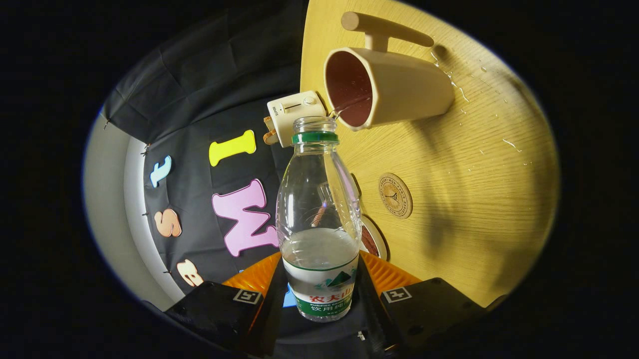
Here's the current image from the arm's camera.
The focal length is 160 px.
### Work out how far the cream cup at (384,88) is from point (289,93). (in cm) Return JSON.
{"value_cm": 105}

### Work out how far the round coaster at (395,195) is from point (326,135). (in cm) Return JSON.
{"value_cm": 24}

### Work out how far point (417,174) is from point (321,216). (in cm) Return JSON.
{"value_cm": 19}

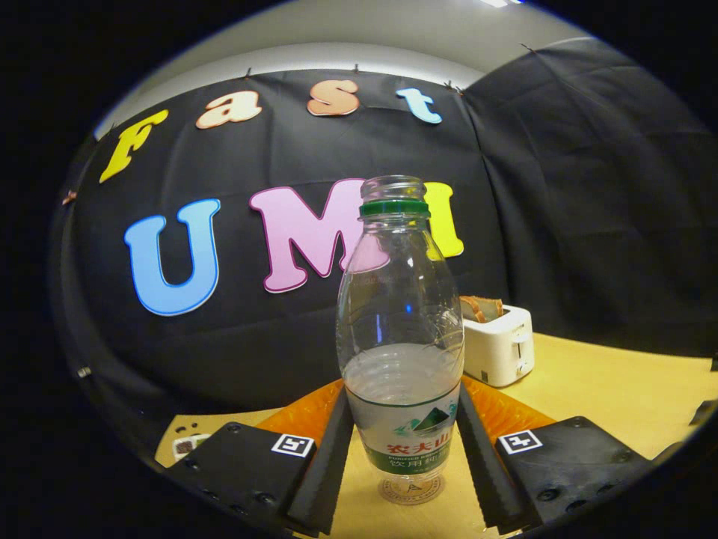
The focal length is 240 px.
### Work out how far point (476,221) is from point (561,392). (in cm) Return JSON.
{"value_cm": 76}

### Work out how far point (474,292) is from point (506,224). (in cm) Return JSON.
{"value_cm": 39}

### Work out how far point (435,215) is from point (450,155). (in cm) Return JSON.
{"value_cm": 35}

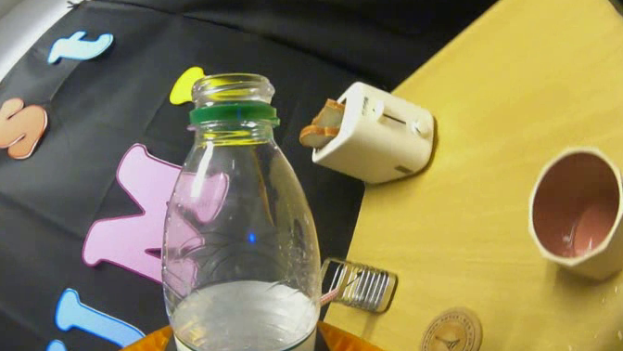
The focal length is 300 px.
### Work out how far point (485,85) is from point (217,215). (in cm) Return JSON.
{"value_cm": 51}

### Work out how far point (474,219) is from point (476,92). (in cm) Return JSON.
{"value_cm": 25}

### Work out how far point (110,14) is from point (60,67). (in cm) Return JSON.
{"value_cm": 38}

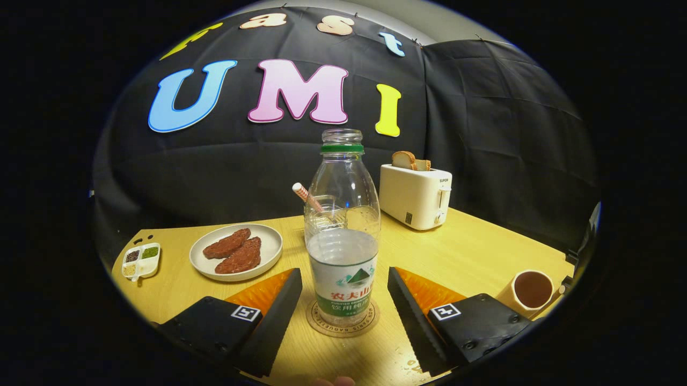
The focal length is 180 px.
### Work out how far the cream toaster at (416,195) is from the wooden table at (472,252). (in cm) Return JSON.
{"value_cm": 21}

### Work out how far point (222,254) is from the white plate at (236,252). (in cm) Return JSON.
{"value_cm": 3}

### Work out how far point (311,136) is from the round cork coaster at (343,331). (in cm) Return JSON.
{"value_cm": 57}

